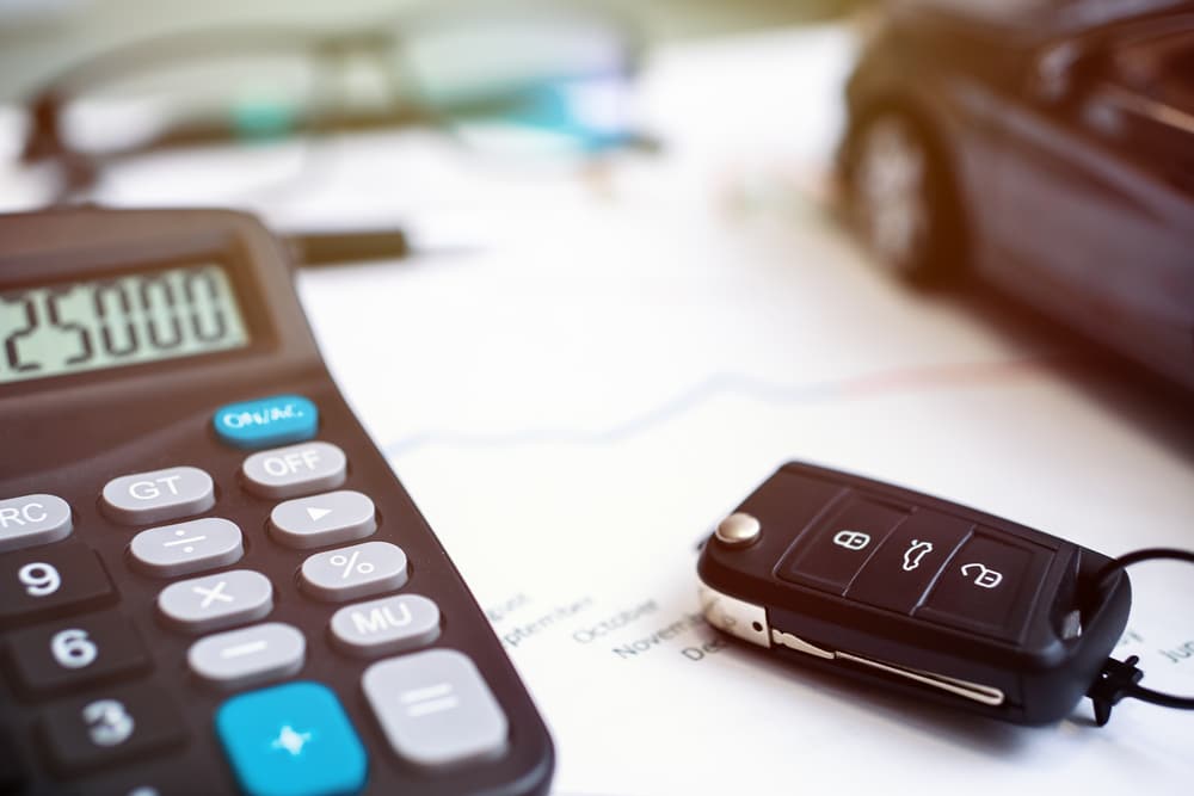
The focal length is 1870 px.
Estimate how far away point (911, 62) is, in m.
0.418
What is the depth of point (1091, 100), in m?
0.357
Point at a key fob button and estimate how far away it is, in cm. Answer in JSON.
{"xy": [988, 586], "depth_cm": 27.1}
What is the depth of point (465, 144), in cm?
50.0
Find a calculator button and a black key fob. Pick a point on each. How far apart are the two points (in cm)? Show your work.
Calculator button: pixel (436, 708), depth: about 24.9 cm
Black key fob: pixel (912, 596), depth: about 27.0 cm
Gap in the image plane: about 6.8 cm
Depth gap = 27.0 - 24.9 = 2.1 cm
Straight-line distance = sqrt(gap in the image plane^2 + depth gap^2) = sqrt(6.8^2 + 2.1^2) = 7.1 cm
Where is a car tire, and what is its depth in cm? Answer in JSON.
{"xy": [904, 198], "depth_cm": 41.6}
